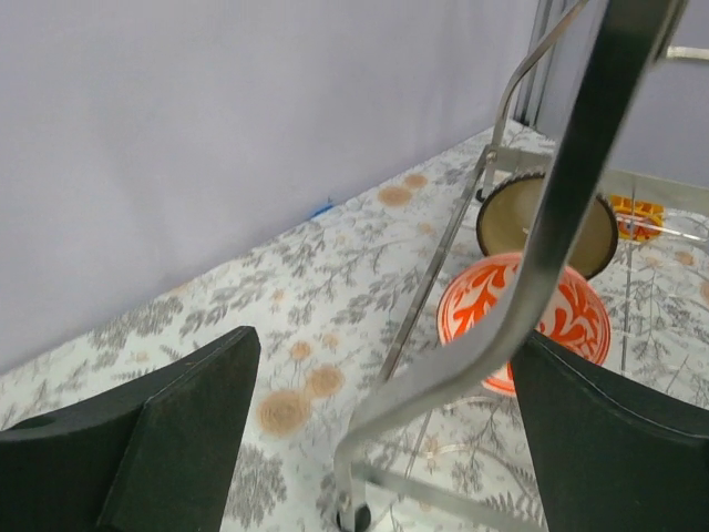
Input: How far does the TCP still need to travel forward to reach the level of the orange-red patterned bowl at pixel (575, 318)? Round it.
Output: 9 centimeters
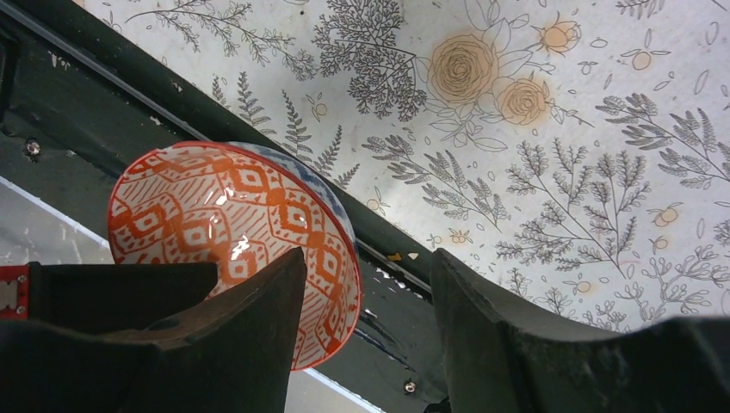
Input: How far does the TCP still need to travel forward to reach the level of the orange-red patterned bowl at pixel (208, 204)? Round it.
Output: 4 centimeters
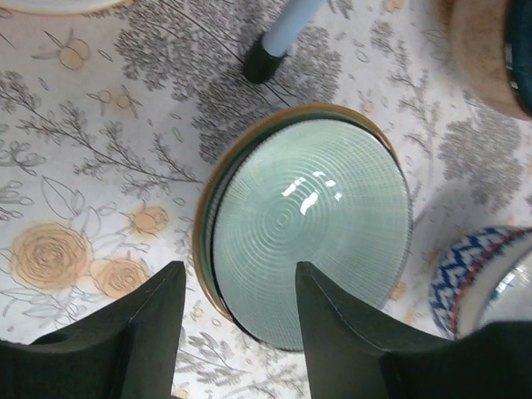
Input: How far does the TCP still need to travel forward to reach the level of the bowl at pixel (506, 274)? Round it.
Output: 5 centimeters
